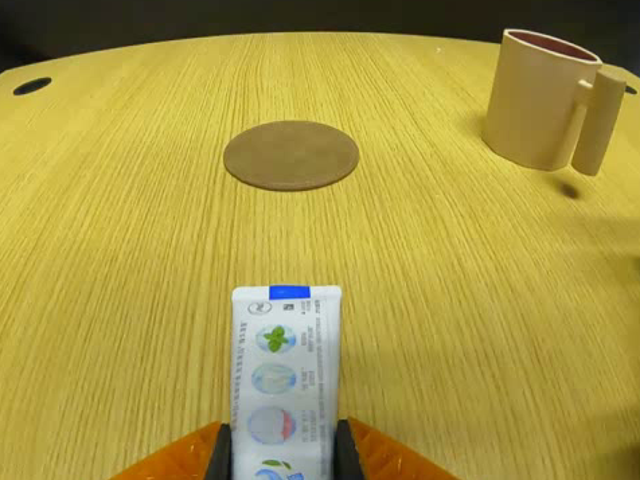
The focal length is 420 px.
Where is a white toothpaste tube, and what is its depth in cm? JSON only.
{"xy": [284, 437], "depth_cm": 12.1}
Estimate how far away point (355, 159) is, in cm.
25.0
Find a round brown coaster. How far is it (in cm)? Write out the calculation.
Location: (291, 155)
Endpoints: (223, 155), (359, 155)
Span in pixels = 359 - 223 = 136 px
True span ≈ 8.4 cm
Depth = focal length · true span / span in pixels = 420 · 8.4 / 136 = 25.9 cm
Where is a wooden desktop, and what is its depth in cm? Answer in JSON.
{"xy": [26, 303], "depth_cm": 17.4}
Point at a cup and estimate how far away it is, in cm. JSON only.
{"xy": [547, 116], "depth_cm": 21.8}
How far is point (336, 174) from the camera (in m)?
0.24
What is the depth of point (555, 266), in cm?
18.7
